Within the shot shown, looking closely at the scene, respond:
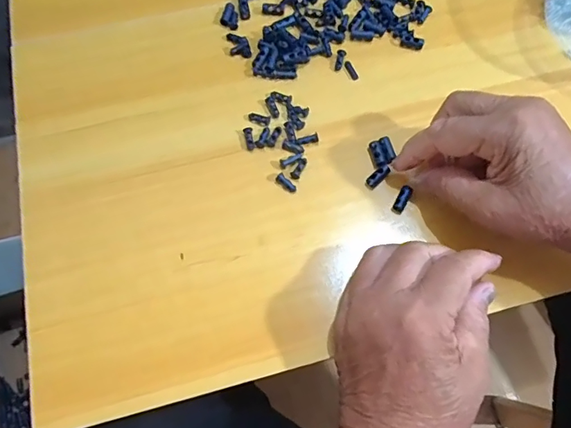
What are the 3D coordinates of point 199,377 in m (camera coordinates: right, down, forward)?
(-0.054, 0.104, 0.296)

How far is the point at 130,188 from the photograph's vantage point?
1.098 feet

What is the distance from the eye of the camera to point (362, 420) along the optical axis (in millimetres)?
247

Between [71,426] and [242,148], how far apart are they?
0.211m

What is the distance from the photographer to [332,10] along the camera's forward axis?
383mm

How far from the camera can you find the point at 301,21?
37.8 cm

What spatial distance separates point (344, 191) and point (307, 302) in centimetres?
8.4

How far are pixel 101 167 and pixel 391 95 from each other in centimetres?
22.4

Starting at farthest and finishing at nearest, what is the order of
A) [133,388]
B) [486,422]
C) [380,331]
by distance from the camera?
1. [486,422]
2. [133,388]
3. [380,331]

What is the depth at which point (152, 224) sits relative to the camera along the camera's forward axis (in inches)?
12.80

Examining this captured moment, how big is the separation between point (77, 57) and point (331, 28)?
20.2 cm

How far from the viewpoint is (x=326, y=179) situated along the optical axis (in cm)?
33.2

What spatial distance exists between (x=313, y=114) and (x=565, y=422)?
31.6 centimetres

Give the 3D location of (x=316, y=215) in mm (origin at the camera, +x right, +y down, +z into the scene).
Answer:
(22, 1, 324)

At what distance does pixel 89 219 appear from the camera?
32.6 centimetres

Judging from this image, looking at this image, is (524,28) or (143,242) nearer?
(143,242)

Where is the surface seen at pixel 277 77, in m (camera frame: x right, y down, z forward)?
(-0.006, -0.107, 0.362)

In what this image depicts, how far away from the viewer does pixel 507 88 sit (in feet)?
1.147

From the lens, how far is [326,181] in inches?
13.05

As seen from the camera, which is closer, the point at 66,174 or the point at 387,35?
the point at 66,174

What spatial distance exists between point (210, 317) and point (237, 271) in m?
0.034

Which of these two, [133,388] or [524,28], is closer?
[133,388]

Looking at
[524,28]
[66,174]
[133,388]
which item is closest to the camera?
[133,388]
